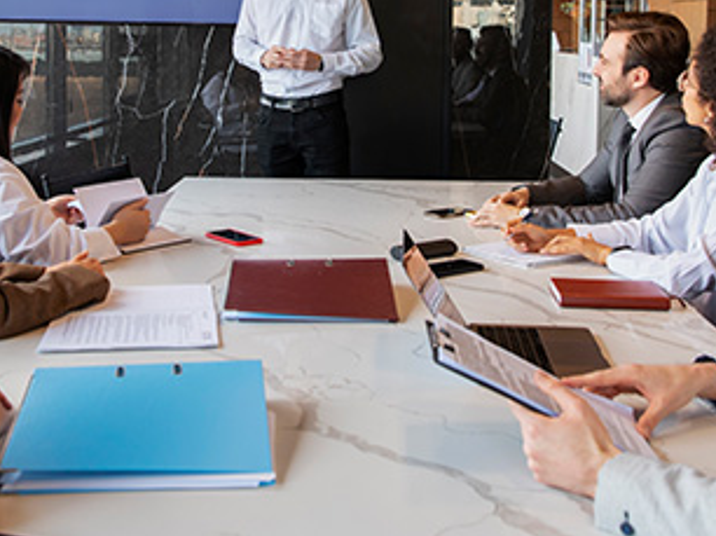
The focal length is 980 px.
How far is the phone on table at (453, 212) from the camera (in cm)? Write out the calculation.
Opposite edges: (424, 212), (475, 212)
Real span: about 13.4 cm
Span in pixels = 475 - 424 = 51 px
Depth = focal length * real span / span in pixels = 980 * 13.4 / 51 = 257.5 cm
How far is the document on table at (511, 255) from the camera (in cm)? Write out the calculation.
Opposite edges: (465, 248), (565, 263)
Real span: about 21.9 cm
Span in pixels = sqrt((565 - 465)^2 + (263 - 248)^2) = 101 px
Depth = focal length * real span / span in pixels = 980 * 21.9 / 101 = 212.5 cm
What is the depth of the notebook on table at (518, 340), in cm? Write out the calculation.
Opposite edges: (393, 248), (609, 366)
Real span: about 37.2 cm
Span in pixels = sqrt((609 - 393)^2 + (366 - 248)^2) = 246 px
Depth = focal length * real span / span in pixels = 980 * 37.2 / 246 = 148.2 cm
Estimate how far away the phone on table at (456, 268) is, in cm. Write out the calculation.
Opposite edges: (432, 271), (481, 263)
Real span: about 10.3 cm
Span in pixels = sqrt((481 - 432)^2 + (271 - 263)^2) = 50 px
Depth = focal length * real span / span in pixels = 980 * 10.3 / 50 = 201.9 cm
